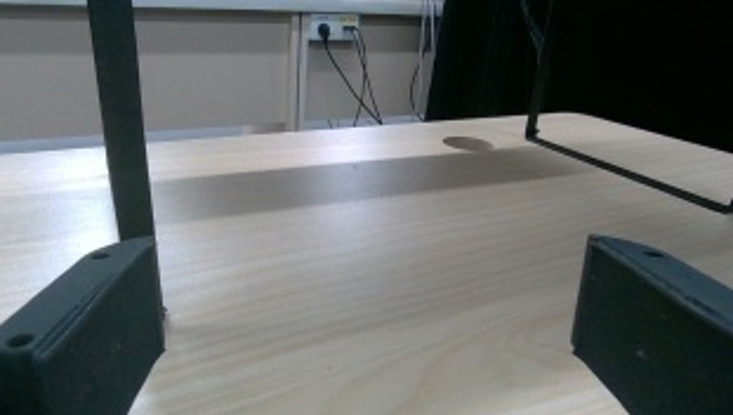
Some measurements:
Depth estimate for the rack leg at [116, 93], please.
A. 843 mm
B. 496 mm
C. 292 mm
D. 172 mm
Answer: D.
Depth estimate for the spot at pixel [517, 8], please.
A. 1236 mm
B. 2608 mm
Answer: A.
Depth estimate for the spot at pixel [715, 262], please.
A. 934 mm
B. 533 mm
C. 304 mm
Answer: C.
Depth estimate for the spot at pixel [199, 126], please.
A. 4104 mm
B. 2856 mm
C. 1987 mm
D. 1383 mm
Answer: D.
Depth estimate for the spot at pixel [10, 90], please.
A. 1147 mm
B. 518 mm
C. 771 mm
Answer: A.
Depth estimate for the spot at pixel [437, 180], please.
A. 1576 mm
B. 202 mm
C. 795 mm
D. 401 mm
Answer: D.
